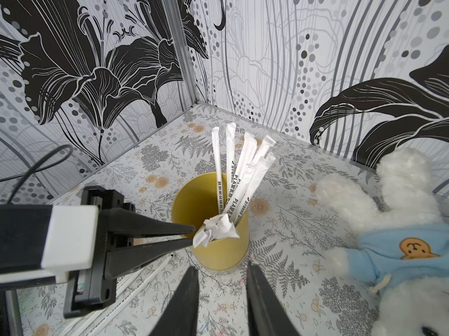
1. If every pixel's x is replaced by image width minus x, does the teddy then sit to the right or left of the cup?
left
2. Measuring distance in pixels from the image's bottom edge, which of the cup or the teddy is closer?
the teddy
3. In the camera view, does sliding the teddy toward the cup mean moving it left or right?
left
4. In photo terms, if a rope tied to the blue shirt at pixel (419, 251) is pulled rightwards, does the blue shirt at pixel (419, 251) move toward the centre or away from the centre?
away from the centre
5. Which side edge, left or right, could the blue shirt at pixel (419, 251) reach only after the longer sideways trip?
left
